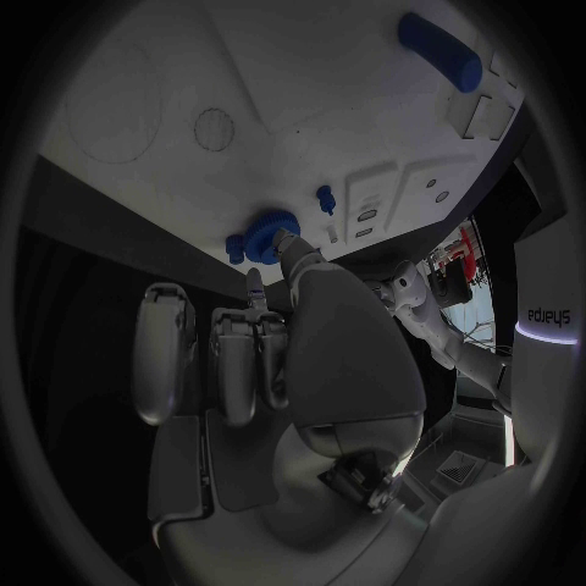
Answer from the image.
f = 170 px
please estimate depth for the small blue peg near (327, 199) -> 132 millimetres
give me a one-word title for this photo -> robotics
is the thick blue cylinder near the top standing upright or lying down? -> it looks like it's lying on its side.
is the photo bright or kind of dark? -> it's pretty dark, with black shading all around the edges.
